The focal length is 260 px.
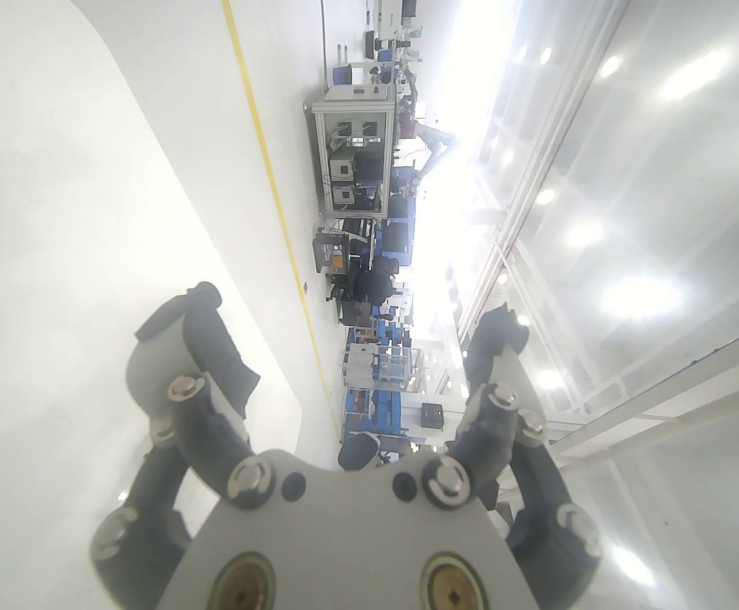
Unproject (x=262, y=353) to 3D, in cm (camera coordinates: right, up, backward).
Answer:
(-21.7, -11.8, -60.4)

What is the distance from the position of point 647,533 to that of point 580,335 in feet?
8.392

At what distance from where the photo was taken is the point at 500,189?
238.53 inches

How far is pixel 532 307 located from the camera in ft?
16.698

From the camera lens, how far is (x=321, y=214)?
11.041 feet

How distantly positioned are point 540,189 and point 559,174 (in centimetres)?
40.7

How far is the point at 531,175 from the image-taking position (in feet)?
17.007

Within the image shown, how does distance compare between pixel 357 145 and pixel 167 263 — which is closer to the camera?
pixel 167 263

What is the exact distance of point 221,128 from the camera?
134.9 centimetres

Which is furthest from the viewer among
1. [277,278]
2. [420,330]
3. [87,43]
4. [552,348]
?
[420,330]

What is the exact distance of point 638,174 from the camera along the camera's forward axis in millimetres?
3402

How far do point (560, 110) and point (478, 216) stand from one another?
2.194m

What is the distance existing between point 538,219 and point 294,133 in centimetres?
511.5

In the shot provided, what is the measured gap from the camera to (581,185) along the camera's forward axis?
429.9cm

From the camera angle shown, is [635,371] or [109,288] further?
[635,371]

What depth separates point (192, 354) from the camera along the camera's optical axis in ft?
0.287

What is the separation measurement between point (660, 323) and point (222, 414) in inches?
187.20

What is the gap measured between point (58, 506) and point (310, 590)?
1.086 feet

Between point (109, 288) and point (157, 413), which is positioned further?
point (109, 288)

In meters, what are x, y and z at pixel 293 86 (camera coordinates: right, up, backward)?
(-0.533, 1.844, -2.201)

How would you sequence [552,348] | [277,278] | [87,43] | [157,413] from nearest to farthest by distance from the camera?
1. [157,413]
2. [87,43]
3. [277,278]
4. [552,348]

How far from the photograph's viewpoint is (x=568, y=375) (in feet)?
14.190

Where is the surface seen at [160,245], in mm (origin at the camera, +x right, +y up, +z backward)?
(-251, 75, -333)
